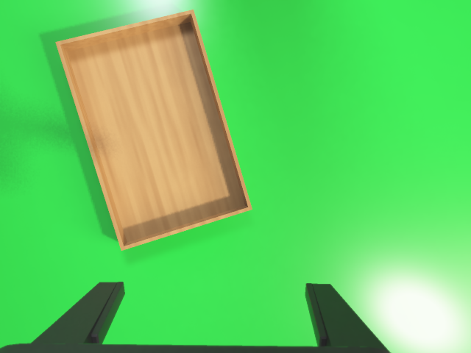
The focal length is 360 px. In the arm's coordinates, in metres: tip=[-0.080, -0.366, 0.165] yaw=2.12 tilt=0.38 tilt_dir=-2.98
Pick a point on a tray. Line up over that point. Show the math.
Tray: pixel (154, 127)
Going straight down, the gripper lands at: (202, 237)
Error right in the image ~ -0.030 m
Error up in the image ~ 0.071 m
Image right, in the arm's axes = (cos(yaw), sin(yaw)) = (cos(2.12), sin(2.12)) = (-0.522, 0.853)
Image up, in the arm's axes = (-sin(yaw), cos(yaw)) = (-0.853, -0.522)
Move = error right * image right + error up * image up = -0.030 * (-0.522, 0.853) + 0.071 * (-0.853, -0.522) = (-0.045, -0.063) m
Goal = tip + move = (-0.080, -0.366) + (-0.045, -0.063) = (-0.125, -0.429) m
Length of the move = sqrt((-0.045)**2 + (-0.063)**2) = 0.077 m
Lined up before the move (within 0.02 m)? 0.077 >= 0.02, so no
